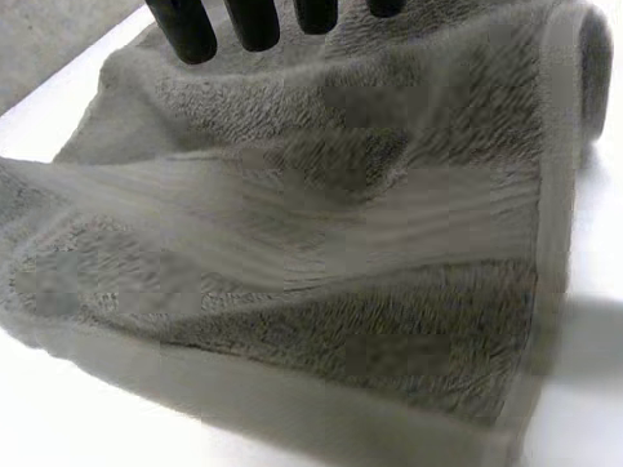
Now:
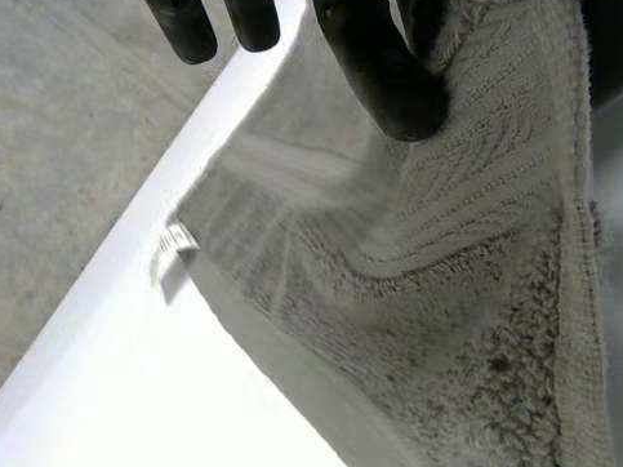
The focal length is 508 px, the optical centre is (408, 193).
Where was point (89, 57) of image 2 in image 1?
out of view
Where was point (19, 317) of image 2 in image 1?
out of view
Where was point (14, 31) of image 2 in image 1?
out of view
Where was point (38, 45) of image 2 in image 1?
out of view
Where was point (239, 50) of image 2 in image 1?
[64, 70]
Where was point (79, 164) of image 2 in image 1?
out of view
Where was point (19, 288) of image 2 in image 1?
out of view
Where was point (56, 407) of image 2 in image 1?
out of view
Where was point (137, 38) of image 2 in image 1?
out of view
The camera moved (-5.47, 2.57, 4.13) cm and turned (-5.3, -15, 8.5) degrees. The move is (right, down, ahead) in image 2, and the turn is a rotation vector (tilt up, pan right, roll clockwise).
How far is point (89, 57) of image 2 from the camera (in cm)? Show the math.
Same point in image 1: out of view, so can't triangulate
Depth by eye ≈ 56.8 cm
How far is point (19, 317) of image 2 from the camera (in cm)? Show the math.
Same point in image 1: out of view, so can't triangulate
Depth by eye ≈ 52.6 cm
